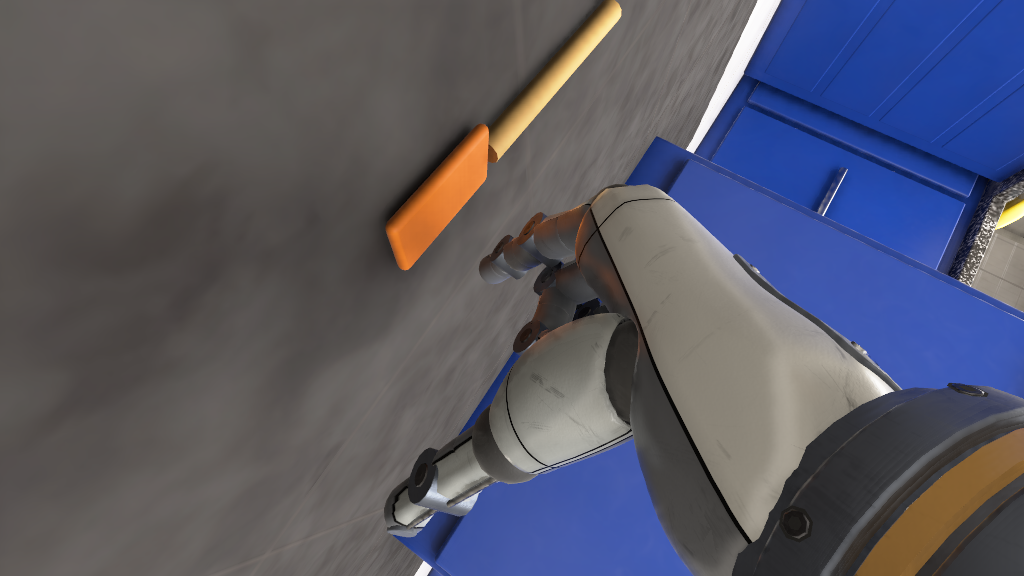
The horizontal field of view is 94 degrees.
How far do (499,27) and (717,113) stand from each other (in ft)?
5.849

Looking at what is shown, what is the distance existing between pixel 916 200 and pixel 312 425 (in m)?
1.997

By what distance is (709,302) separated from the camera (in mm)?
88

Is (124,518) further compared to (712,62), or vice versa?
(712,62)

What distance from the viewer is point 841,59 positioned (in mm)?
1489

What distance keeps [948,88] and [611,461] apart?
5.380 feet

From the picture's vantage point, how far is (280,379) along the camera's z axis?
0.171 m

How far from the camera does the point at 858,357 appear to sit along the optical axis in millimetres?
77

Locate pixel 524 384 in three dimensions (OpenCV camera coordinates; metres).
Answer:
(0.003, 0.022, 0.109)

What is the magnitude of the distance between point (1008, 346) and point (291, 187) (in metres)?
0.725

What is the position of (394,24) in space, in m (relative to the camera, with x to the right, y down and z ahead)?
(-0.032, -0.071, 0.128)

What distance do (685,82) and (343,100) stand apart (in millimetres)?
607

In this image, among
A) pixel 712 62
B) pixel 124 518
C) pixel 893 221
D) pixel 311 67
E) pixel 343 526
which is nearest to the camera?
pixel 311 67

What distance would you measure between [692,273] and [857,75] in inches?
73.87

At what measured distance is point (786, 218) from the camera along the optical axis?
585 millimetres

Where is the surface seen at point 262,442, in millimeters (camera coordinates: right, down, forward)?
(-96, 59, 183)

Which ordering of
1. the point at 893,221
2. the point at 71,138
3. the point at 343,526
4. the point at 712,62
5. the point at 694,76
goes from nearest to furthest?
the point at 71,138 < the point at 343,526 < the point at 694,76 < the point at 712,62 < the point at 893,221

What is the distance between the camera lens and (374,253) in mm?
181

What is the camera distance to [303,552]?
0.293 metres

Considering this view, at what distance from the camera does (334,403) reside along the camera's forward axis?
220 mm

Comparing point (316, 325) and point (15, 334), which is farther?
point (316, 325)

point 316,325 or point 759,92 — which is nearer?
point 316,325

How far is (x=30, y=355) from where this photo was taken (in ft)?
0.301
